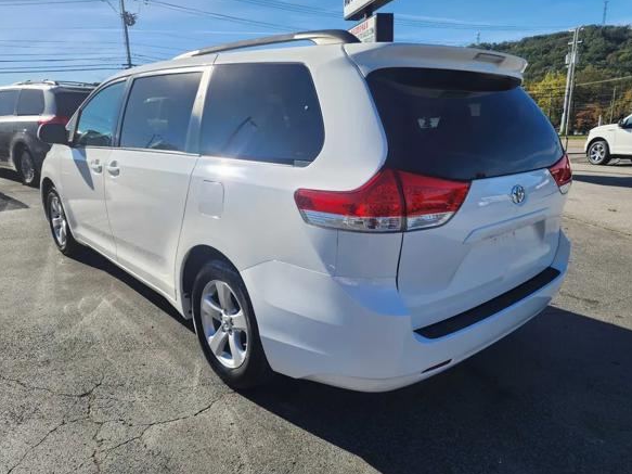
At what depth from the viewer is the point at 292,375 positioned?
7.55 ft

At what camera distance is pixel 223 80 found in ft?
9.05

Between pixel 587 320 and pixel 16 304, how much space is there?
469cm

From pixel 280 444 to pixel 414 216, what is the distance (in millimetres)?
1323

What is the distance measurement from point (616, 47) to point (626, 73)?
4.00 meters

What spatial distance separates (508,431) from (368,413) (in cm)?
73

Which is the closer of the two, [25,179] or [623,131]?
[25,179]

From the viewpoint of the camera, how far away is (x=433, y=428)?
2442 millimetres

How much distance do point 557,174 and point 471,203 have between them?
3.23 ft

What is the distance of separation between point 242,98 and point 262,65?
0.69 ft

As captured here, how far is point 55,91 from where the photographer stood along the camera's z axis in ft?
28.4

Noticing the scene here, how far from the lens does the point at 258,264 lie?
2281mm

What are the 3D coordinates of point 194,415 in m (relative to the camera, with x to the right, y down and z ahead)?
(-0.66, 0.97, 2.57)

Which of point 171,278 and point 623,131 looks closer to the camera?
point 171,278

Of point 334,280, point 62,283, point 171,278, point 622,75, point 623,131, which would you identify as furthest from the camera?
point 622,75

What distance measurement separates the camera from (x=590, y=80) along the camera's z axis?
72.9 metres

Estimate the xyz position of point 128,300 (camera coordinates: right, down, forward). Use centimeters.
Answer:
(-160, 55, 406)

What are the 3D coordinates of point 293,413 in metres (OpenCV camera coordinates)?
(-0.12, 0.96, 2.58)

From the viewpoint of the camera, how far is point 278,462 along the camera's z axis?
223cm

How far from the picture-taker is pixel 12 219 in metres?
6.96

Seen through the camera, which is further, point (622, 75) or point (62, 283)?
point (622, 75)

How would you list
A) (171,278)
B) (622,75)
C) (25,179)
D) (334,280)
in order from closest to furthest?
(334,280)
(171,278)
(25,179)
(622,75)

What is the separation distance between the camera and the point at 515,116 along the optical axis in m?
2.58
